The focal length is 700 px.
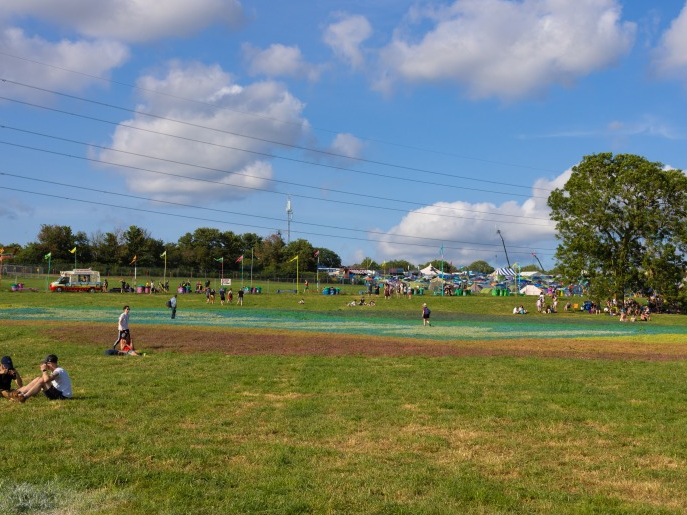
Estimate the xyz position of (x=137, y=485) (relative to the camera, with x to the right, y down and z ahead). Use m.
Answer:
(-2.72, 3.01, 9.22)

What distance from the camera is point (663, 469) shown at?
10158mm

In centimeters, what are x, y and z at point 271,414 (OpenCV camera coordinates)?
(-147, 321, 1427)

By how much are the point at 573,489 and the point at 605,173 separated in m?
70.1

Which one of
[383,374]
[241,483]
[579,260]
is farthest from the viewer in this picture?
[579,260]

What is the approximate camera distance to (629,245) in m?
72.3

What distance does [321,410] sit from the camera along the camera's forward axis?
1472cm

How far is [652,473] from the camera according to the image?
996 cm

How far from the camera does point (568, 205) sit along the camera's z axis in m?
74.7

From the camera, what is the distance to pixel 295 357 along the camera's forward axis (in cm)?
2538

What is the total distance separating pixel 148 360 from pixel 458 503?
17285 millimetres

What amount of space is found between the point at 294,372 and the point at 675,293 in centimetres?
5892

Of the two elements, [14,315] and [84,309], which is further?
[84,309]

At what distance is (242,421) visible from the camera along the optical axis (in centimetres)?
1348

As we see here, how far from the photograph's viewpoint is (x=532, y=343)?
33123 mm

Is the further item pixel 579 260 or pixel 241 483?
pixel 579 260

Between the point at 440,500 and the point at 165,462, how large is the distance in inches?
164

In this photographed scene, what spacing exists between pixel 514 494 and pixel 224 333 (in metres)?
27.7

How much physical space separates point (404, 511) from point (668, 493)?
3596 mm

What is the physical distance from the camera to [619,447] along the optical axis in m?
11.5

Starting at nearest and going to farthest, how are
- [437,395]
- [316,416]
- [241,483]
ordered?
[241,483]
[316,416]
[437,395]

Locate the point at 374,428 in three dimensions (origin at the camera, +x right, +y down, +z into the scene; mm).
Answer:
(575, 3169, 12887)

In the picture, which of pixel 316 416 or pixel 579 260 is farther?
pixel 579 260
